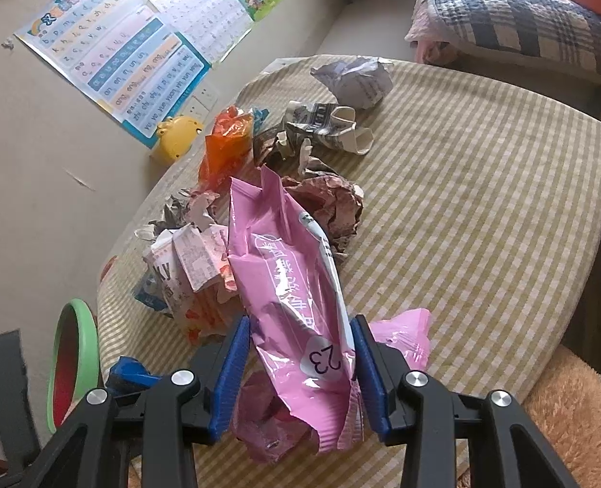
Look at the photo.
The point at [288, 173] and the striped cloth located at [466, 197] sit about 17.3 centimetres from each other.
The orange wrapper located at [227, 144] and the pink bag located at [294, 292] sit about 23.7 centimetres from each other.
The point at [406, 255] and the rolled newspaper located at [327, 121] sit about 15.5 centimetres from each other.
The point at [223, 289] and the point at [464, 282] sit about 16.8 centimetres from each other.
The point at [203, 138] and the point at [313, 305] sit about 41.3 centimetres from each other.
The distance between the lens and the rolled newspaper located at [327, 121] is 26.9 centimetres.
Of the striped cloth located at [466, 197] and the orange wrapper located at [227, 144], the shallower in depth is the striped cloth.
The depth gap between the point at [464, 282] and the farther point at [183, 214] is 10.2 centimetres.
